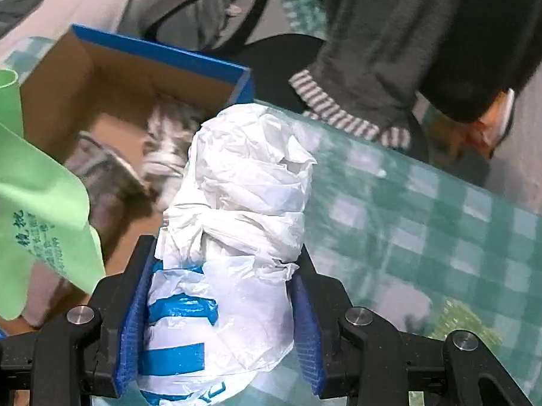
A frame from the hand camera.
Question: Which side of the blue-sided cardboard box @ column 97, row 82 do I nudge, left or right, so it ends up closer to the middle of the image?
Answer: Left

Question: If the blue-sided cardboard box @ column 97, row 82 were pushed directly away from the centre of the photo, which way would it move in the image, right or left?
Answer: Left

